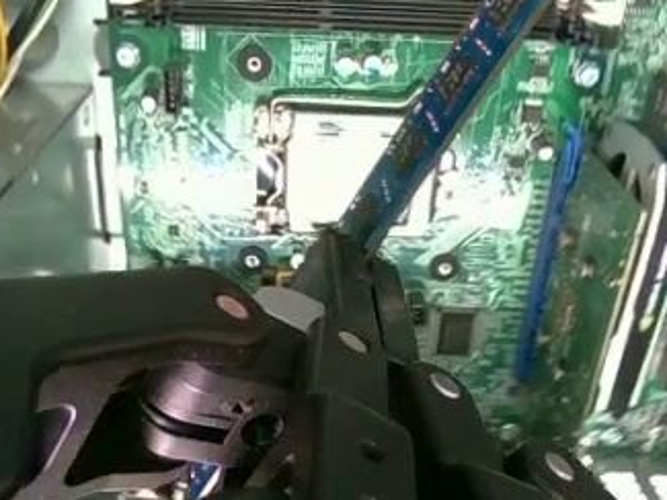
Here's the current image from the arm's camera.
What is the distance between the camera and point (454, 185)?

about 0.307 m

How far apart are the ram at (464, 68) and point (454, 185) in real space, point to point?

about 0.133 m

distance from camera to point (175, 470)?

about 0.111 m

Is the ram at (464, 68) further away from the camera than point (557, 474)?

yes

